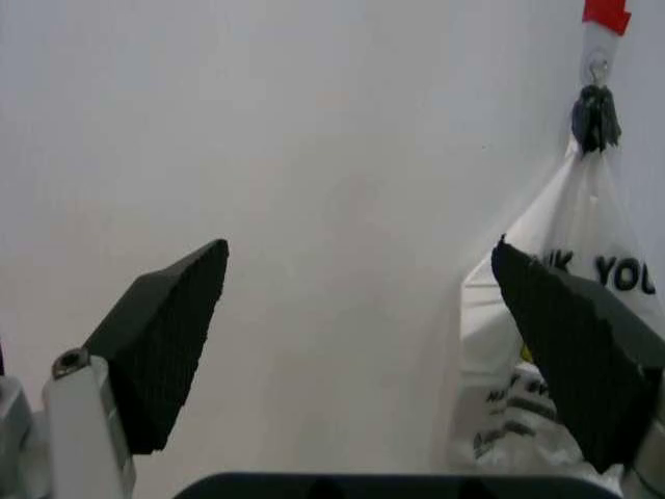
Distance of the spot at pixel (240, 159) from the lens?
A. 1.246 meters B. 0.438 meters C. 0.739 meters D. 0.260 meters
B

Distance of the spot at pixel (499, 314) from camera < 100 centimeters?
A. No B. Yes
B

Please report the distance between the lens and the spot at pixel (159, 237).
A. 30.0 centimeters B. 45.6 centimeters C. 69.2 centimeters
B

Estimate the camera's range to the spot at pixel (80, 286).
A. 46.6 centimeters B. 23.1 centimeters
A

